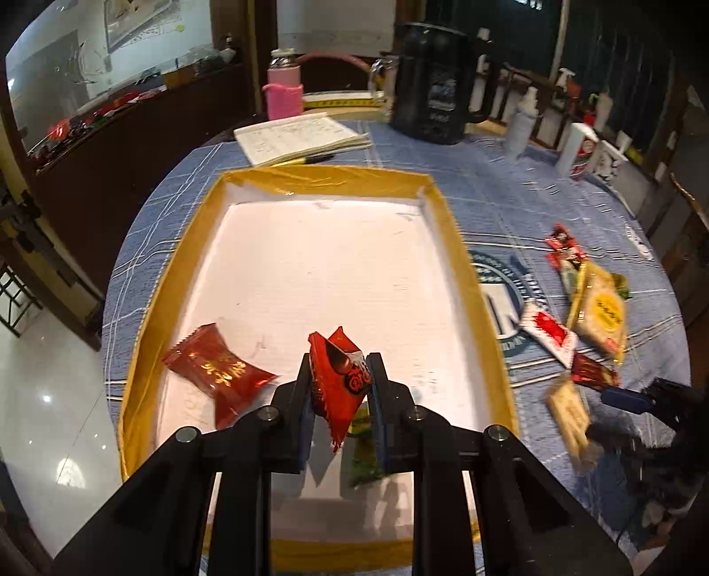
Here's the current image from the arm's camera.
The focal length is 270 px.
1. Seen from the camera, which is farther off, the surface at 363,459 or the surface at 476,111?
surface at 476,111
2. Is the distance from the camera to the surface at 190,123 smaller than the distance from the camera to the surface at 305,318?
No
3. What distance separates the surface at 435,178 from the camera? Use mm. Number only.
346
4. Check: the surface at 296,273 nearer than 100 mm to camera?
No
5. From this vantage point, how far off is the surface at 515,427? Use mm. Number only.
119
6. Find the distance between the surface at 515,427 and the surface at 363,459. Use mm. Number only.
91
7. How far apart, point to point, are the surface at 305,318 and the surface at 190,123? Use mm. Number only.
1344
